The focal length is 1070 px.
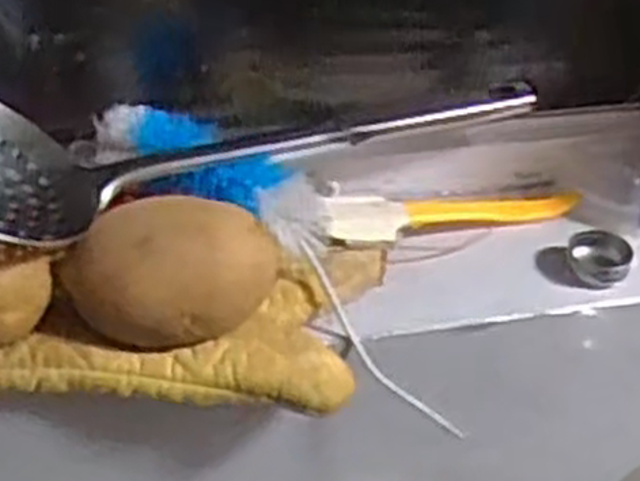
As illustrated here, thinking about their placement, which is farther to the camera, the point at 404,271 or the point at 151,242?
the point at 404,271

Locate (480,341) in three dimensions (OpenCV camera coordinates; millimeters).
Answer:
(88, 55, 590)

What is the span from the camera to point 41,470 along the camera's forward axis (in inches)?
22.52

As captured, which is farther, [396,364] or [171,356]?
[396,364]

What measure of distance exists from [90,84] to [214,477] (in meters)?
0.25

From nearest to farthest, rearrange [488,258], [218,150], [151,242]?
[151,242] < [218,150] < [488,258]

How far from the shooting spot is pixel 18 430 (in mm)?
551

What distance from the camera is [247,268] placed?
0.51 meters

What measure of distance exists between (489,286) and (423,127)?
97 millimetres

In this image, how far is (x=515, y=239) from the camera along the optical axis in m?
0.64

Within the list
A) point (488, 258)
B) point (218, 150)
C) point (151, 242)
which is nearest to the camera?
point (151, 242)

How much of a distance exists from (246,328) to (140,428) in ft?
0.26

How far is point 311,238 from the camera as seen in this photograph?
0.57m

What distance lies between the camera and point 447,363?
59.7 cm

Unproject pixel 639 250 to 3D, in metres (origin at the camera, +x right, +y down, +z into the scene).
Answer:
(0.191, 0.006, 0.636)

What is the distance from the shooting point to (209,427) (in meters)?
0.58

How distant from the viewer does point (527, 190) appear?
2.219 ft

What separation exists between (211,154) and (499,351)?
0.638ft

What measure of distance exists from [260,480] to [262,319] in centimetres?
11.9

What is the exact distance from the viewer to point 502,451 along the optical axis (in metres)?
0.65

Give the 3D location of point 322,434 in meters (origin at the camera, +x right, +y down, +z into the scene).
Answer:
(0.002, 0.108, 0.609)

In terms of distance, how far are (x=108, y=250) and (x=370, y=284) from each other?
0.15 metres

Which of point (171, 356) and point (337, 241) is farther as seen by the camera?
point (337, 241)
